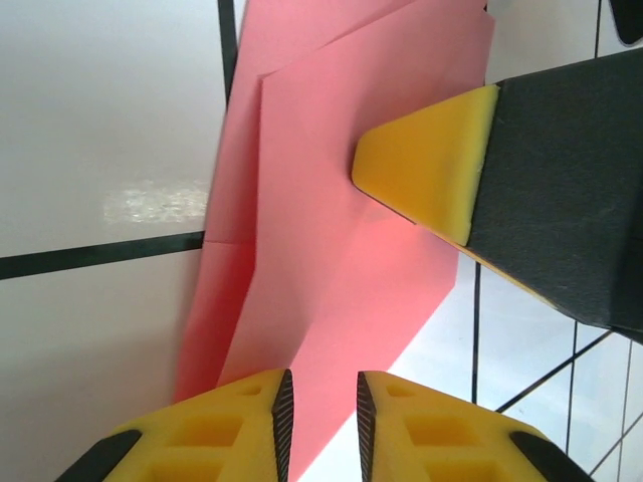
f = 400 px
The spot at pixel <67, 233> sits 3.0 inches from the camera.
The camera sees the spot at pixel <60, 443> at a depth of 3.1 inches.
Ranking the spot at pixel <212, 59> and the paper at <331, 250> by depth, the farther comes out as the paper at <331, 250>.
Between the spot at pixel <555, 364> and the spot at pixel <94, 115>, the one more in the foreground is the spot at pixel <94, 115>.
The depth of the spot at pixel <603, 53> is 8.0 inches.
